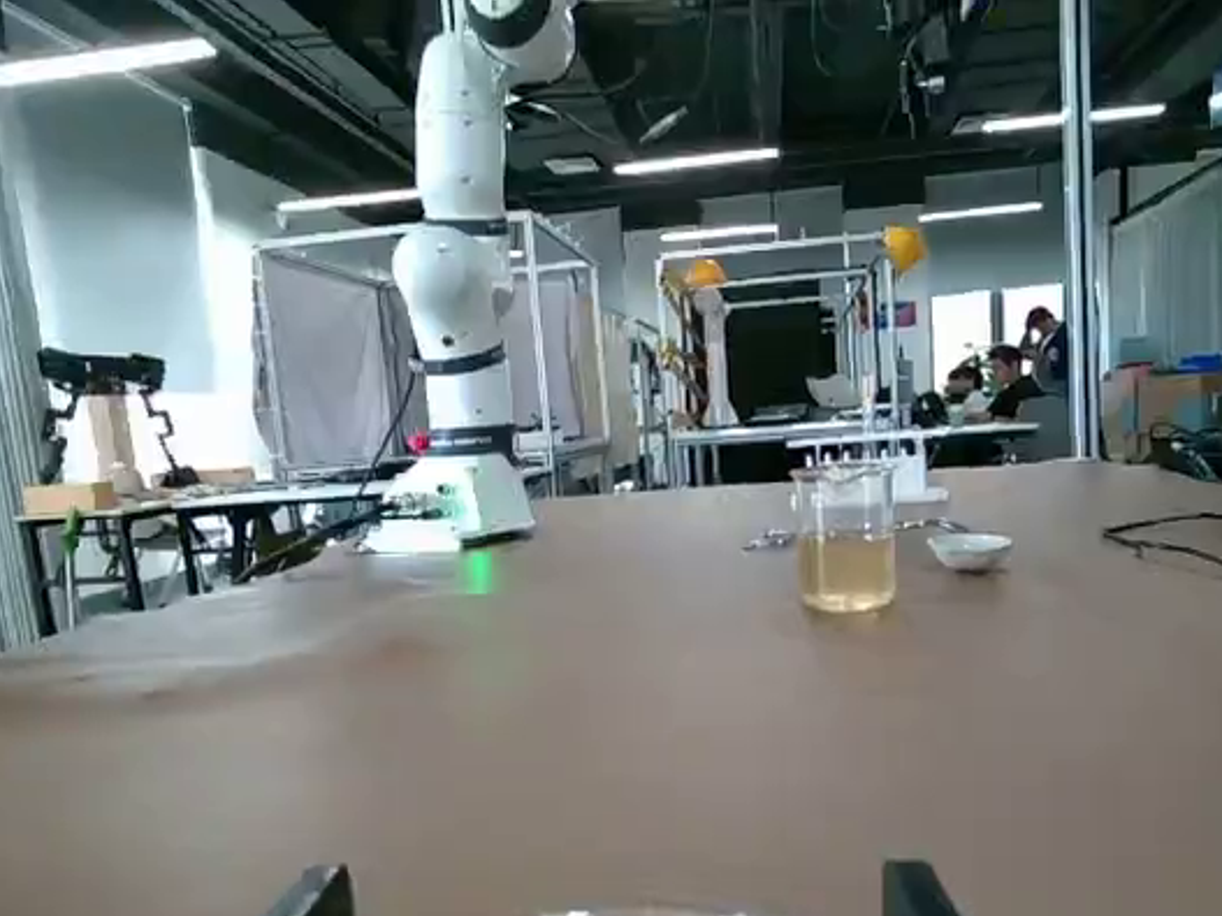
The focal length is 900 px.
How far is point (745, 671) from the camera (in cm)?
52.0
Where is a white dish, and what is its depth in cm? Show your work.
Pixel: (975, 553)
Edge pixels: (935, 553), (1009, 553)
Size in pixels = 1009 − 935 = 74 px
Actual size ≈ 5.8 cm
Distance = focal length × actual size / size in pixels = 900 × 5.8 / 74 = 70.5 cm
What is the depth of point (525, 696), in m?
0.500
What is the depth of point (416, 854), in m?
0.321
